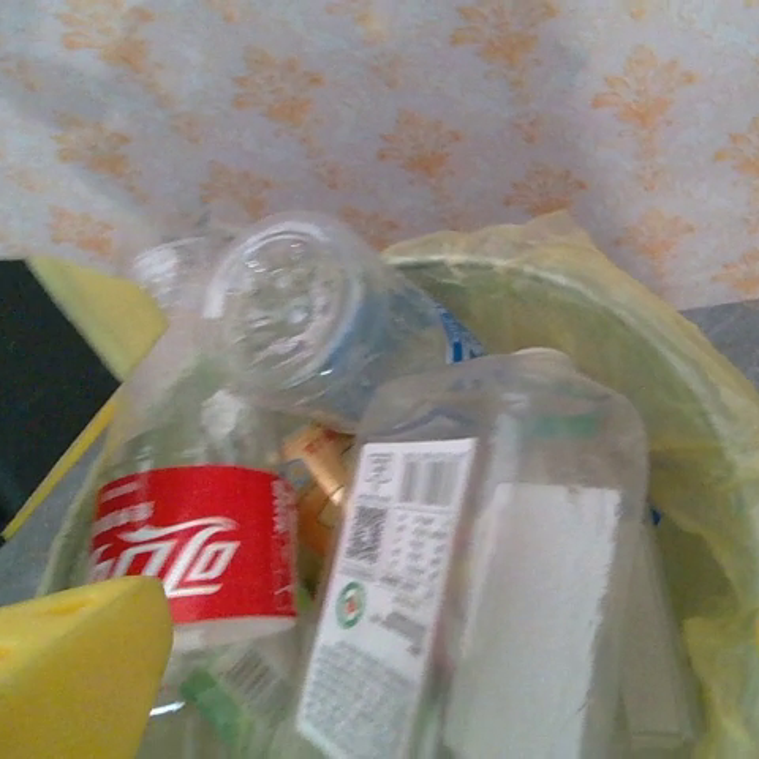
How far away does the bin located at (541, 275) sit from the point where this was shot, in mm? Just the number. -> 252
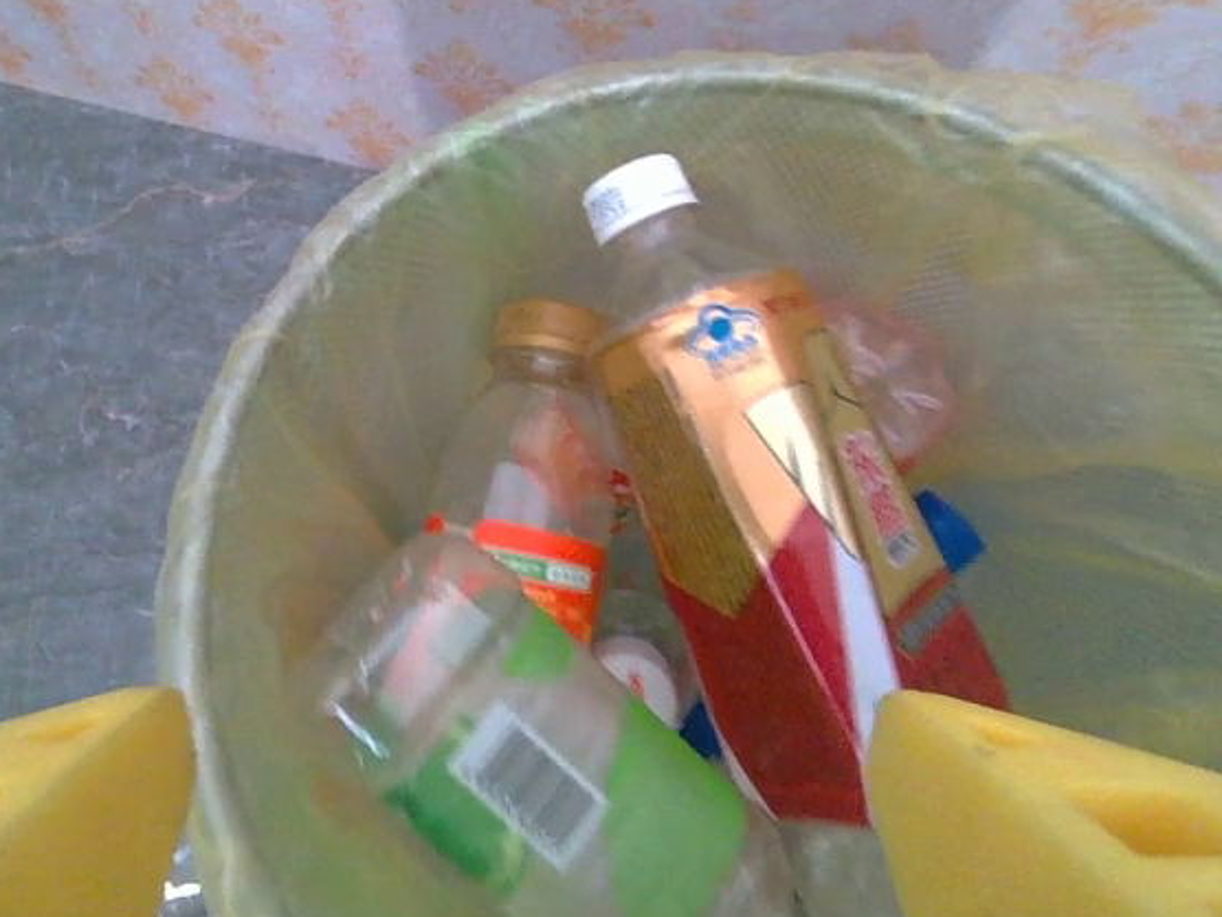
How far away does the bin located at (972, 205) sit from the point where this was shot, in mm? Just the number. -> 238
